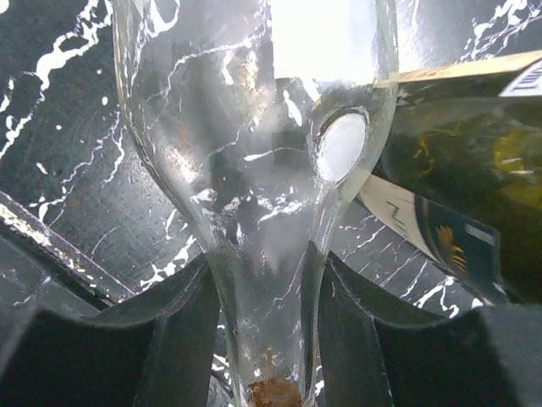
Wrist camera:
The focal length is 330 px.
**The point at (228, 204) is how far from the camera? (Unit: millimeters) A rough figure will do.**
89

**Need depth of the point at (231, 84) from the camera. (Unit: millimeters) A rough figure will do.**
77

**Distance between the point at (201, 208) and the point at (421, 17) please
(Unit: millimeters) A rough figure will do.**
191

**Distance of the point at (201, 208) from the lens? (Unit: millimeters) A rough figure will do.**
93

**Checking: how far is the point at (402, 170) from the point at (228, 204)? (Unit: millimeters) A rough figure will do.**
64

